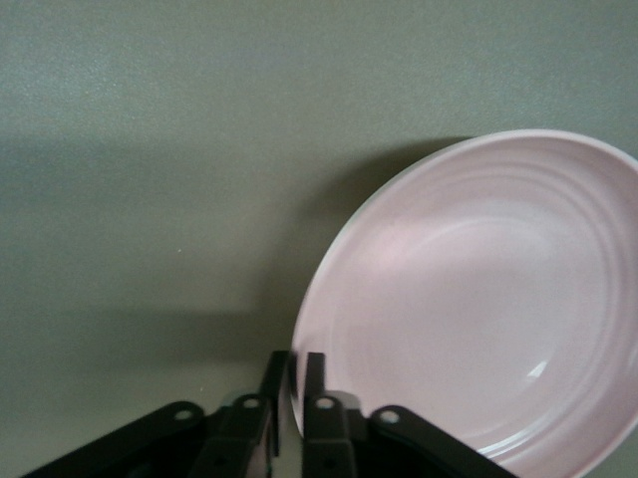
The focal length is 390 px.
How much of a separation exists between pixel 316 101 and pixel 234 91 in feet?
0.117

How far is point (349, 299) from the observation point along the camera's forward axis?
17.4 centimetres

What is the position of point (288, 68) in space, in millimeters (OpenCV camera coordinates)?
(-15, -76, 167)

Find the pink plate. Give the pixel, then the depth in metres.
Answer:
(478,309), 0.189 metres

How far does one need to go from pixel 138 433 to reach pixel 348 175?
13.0cm

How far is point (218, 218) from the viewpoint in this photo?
0.181 meters

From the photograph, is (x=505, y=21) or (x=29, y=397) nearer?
(x=505, y=21)

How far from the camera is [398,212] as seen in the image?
0.164 meters

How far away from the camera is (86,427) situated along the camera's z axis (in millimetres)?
204

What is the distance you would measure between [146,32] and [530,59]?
169 mm

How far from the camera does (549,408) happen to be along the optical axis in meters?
0.202

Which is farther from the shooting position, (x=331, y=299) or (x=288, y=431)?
(x=288, y=431)

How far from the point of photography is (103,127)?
0.166 meters

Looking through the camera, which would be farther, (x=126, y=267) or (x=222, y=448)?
(x=126, y=267)

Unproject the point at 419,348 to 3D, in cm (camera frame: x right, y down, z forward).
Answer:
(4.8, 5.1, 18.9)

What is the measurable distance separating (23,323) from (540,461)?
27.0cm

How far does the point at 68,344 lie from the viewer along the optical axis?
0.191 m

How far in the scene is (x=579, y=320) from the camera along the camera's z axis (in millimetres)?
196
